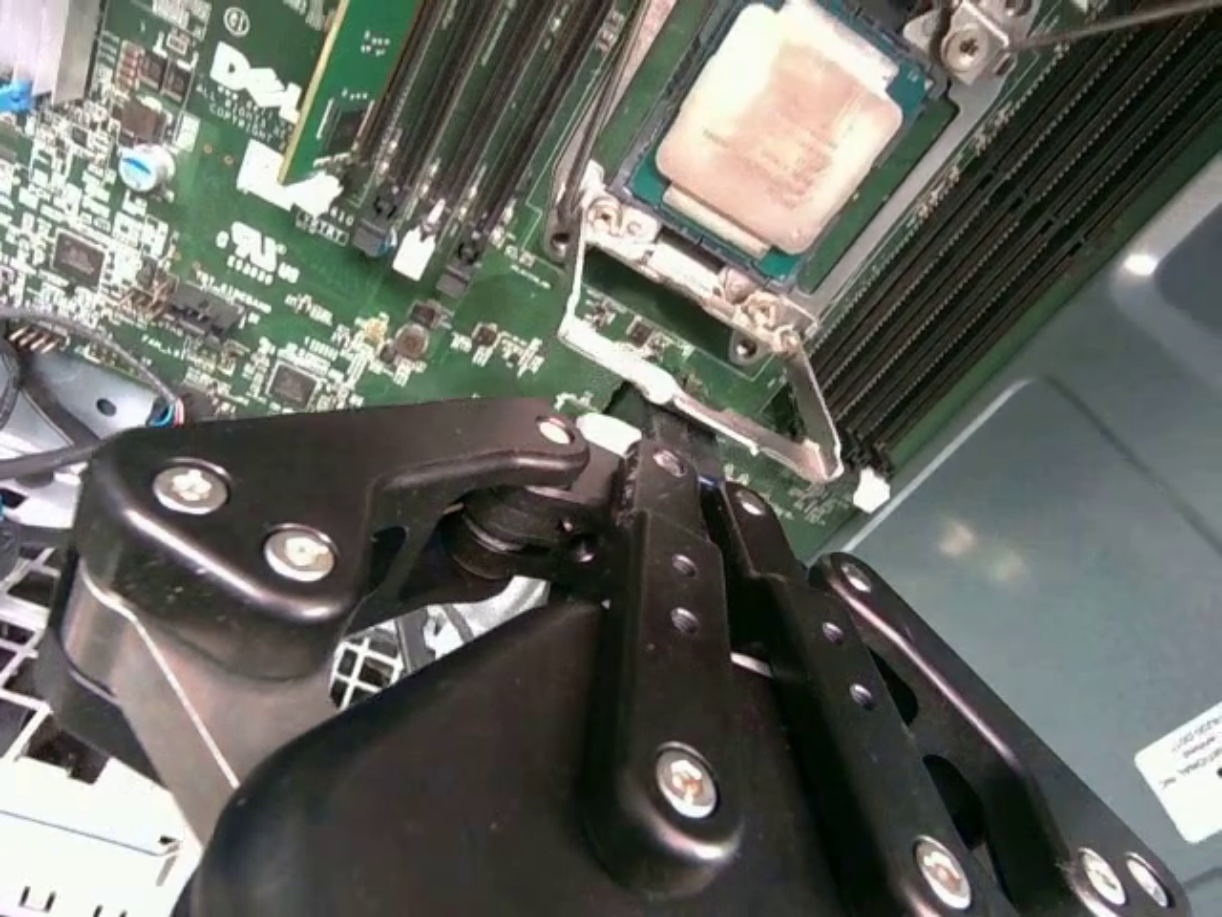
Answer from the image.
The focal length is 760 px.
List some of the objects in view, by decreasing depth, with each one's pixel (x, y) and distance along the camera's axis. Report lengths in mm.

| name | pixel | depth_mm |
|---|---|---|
| black RAM slot | [1024, 277] | 189 |
| black RAM slot | [982, 249] | 182 |
| green motherboard | [275, 205] | 181 |
| black RAM slot | [1053, 191] | 178 |
| black RAM slot | [510, 174] | 175 |
| black RAM slot | [419, 151] | 170 |
| black RAM slot | [1060, 88] | 165 |
| black RAM slot | [390, 106] | 164 |
| black RAM slot | [527, 31] | 158 |

